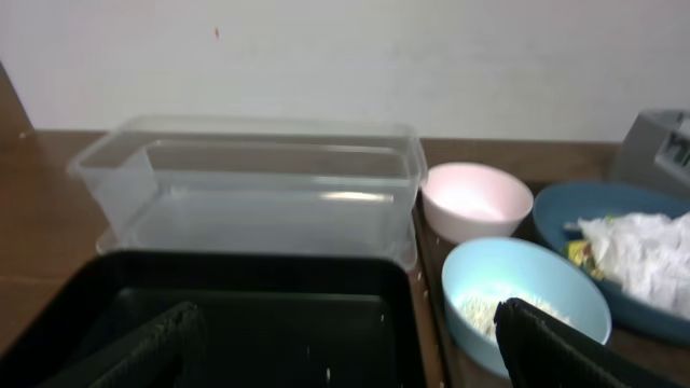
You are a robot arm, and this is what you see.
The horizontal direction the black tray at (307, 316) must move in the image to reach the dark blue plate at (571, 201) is right.
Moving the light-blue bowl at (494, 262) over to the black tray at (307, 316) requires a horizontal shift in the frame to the left.
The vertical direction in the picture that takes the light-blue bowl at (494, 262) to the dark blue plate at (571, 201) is up.
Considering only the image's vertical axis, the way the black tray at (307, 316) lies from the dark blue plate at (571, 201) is down.
